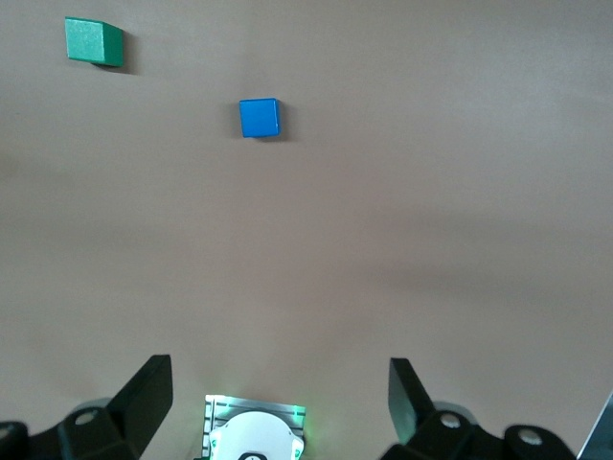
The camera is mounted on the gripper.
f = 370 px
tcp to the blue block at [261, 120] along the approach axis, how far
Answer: 36.8 centimetres.
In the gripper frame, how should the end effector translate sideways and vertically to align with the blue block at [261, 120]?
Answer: The gripper should go 5.2 centimetres to the left and 17.1 centimetres up.
